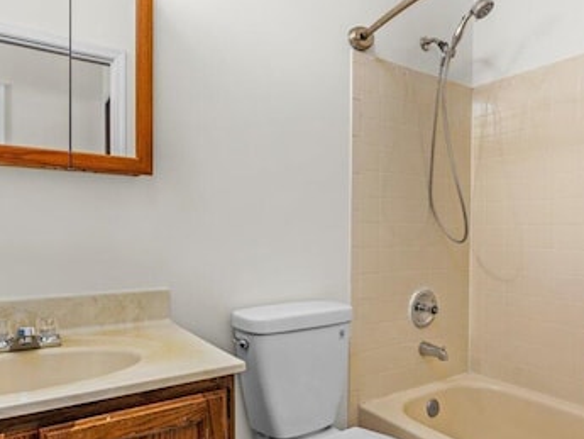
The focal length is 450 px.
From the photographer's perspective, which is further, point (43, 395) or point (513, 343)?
point (513, 343)

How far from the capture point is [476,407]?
6.53 ft

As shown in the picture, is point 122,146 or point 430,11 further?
point 430,11

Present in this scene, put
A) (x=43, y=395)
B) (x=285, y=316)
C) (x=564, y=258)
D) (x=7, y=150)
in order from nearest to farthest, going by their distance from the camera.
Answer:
(x=43, y=395) → (x=7, y=150) → (x=285, y=316) → (x=564, y=258)

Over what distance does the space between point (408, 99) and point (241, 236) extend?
1007 mm

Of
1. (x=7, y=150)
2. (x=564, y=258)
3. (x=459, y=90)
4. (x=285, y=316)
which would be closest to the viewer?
(x=7, y=150)

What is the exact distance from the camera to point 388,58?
190cm

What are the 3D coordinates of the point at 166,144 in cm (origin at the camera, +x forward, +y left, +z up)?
(141, 38, 23)

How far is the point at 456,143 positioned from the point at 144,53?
1.48m

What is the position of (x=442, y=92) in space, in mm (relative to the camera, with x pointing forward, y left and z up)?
(2028, -701, 586)

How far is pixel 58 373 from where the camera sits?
1111 mm

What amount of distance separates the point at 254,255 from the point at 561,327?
1.33 metres

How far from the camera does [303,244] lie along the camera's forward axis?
1.68 meters

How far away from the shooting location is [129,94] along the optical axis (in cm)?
132

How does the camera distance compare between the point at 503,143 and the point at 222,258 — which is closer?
the point at 222,258

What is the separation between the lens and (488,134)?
214 centimetres

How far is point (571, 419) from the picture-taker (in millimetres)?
1719

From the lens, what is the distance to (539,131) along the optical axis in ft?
6.31

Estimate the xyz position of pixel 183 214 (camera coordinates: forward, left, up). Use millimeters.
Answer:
(1437, 339, 16)

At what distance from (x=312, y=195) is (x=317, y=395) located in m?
0.71

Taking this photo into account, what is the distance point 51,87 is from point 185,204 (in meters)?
0.48

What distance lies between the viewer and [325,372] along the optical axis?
4.87ft

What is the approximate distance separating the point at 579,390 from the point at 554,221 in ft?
2.28
